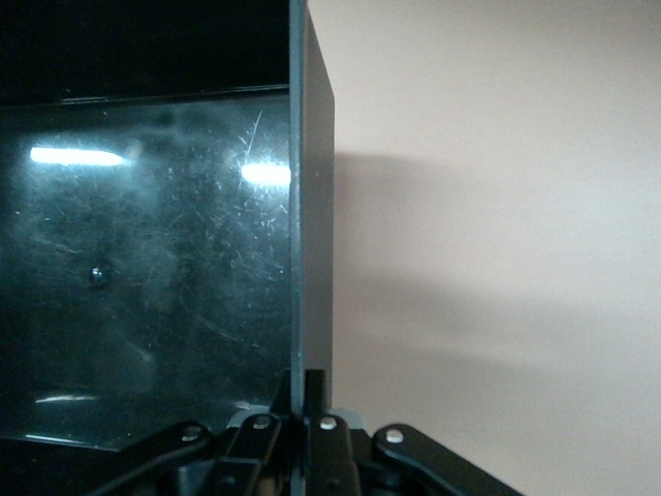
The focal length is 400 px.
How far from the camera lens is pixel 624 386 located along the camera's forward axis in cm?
34.5

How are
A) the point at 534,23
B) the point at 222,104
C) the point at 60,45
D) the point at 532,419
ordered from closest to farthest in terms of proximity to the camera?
the point at 60,45, the point at 222,104, the point at 534,23, the point at 532,419

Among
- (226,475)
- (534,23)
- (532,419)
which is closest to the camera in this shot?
(226,475)

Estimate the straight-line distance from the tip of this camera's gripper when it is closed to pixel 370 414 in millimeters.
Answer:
215

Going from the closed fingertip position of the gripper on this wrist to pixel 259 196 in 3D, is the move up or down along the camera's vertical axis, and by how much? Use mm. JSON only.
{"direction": "up", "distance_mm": 91}

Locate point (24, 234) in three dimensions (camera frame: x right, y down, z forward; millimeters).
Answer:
(-201, -10, 257)

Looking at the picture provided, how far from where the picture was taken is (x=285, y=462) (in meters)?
0.128

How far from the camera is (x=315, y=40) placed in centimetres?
14.6

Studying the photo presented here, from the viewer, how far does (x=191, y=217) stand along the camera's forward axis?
242 millimetres

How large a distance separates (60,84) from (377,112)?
0.223 metres

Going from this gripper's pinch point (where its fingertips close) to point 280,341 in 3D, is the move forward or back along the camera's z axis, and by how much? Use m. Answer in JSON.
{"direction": "forward", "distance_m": 0.073}

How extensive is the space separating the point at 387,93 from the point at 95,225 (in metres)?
0.242

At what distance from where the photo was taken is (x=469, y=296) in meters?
0.344

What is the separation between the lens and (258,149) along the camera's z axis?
0.232 metres

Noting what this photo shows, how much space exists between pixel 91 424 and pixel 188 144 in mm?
192

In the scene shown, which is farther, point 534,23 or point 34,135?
point 534,23

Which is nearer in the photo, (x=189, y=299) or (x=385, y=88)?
(x=189, y=299)

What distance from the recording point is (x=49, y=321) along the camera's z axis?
0.851ft

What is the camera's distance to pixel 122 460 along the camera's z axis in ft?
0.332

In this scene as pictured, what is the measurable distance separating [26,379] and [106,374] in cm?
5.9

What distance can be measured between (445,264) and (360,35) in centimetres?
20.4

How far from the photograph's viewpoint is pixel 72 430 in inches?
10.27

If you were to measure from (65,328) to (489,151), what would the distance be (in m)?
0.342

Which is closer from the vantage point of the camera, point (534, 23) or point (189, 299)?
point (189, 299)

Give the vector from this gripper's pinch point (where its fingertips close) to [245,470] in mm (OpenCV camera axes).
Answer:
(-9, -9, -72)

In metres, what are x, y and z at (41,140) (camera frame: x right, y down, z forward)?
(-0.186, -0.070, 0.252)

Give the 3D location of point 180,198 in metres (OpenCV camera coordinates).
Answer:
(-0.093, -0.031, 0.242)
